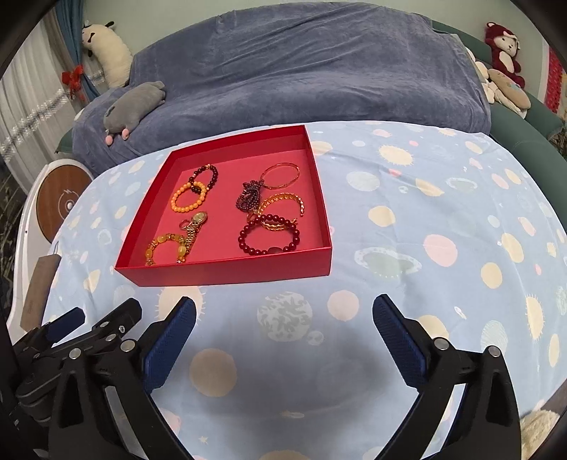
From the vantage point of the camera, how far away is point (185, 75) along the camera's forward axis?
0.970 m

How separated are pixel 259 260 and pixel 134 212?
0.993ft

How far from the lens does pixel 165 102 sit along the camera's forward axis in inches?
40.15

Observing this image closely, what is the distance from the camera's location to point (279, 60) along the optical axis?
2.842 ft

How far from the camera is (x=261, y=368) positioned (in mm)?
169

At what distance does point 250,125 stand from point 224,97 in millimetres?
221

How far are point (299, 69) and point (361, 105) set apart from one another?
0.421 meters

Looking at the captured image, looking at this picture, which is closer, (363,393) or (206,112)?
(363,393)

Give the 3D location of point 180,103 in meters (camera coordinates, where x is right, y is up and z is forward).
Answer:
(-0.544, 0.706, 0.893)

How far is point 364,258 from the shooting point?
0.719 ft

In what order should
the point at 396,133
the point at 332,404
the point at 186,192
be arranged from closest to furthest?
the point at 332,404
the point at 186,192
the point at 396,133

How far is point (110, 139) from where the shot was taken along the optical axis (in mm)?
806

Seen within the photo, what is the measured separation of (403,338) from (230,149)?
1.195 feet

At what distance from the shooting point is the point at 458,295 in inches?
6.82

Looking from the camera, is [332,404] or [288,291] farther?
[288,291]

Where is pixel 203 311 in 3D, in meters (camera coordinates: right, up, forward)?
(-0.085, -0.076, 0.208)

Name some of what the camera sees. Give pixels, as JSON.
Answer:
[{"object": "gold chain bracelet", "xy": [284, 205]}, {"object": "dark red bead bracelet", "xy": [268, 236]}, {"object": "thin gold bangle", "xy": [281, 175]}]

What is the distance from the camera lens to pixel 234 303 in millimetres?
210
